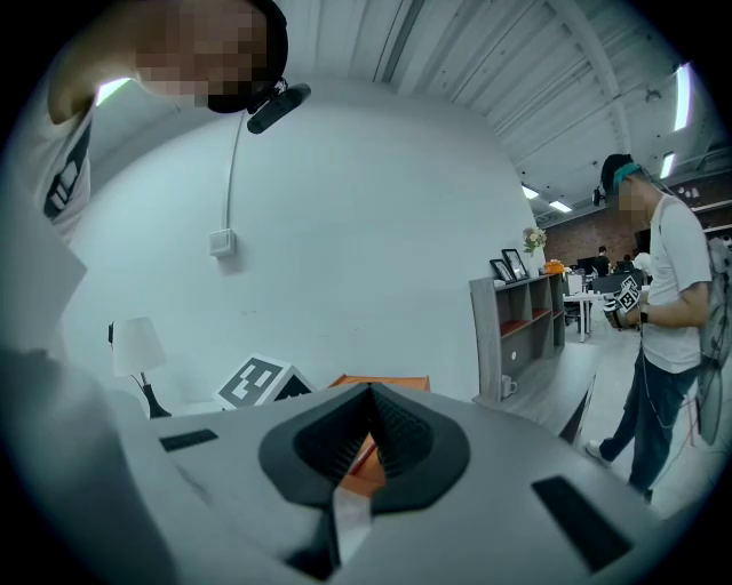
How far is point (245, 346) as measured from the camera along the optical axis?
0.522 metres

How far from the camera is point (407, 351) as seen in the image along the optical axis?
0.663 metres

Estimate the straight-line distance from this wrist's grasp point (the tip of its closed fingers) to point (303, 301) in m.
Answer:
0.529

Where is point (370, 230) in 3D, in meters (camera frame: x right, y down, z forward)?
(-0.002, -0.257, 0.659)

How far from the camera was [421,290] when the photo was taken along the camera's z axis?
27.35 inches

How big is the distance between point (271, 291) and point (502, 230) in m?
1.254

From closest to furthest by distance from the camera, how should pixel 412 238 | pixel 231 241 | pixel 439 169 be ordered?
pixel 231 241, pixel 412 238, pixel 439 169

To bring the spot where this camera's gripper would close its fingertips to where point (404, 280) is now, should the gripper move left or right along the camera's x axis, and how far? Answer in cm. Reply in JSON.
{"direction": "right", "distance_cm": 14.1}

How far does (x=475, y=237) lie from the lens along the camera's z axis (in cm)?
79.9

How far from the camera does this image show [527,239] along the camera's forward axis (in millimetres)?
789

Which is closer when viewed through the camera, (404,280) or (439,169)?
(404,280)

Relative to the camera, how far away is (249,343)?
0.527 meters

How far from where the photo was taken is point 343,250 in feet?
2.061

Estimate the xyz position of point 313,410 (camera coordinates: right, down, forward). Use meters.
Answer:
(-0.026, 0.053, 0.068)

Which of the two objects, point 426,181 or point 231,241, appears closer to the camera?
point 231,241

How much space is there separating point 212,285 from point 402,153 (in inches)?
40.84

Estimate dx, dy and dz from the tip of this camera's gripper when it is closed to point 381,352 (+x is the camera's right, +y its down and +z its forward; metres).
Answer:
(0.048, 0.165, 0.531)

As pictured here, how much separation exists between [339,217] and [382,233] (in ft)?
0.598

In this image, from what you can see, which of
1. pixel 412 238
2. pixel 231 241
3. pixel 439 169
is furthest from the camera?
pixel 439 169

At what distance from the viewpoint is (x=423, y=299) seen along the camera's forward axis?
0.694 m

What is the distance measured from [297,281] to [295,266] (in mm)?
54

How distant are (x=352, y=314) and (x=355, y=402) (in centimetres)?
53.8

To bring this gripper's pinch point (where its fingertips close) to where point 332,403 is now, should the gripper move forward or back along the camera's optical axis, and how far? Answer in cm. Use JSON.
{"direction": "back", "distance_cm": 3.0}

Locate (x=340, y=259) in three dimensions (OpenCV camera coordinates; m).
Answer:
(-0.111, -0.130, 0.623)

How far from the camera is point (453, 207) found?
2.552ft

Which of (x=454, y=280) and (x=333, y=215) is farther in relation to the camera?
(x=454, y=280)

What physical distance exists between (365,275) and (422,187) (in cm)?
53.2
